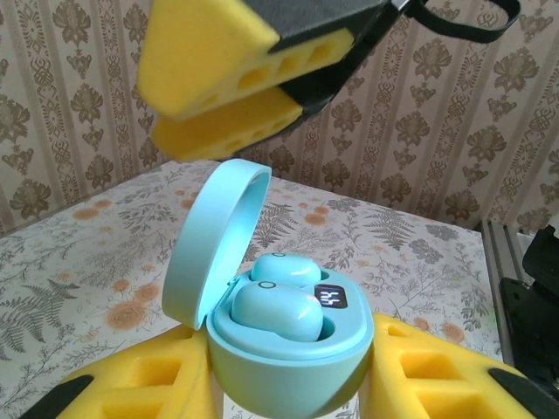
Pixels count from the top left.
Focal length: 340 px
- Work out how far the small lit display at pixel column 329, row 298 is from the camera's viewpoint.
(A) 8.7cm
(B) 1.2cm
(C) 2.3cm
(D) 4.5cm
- (A)
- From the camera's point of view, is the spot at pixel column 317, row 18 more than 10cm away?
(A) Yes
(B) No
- (B)
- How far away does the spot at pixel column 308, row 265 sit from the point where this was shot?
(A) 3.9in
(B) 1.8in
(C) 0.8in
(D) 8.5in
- (A)
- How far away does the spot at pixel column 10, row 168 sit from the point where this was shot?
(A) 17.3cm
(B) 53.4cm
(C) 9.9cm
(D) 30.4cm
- (B)
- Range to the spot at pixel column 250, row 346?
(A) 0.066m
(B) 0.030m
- (A)
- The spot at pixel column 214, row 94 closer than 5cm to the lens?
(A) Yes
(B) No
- (B)
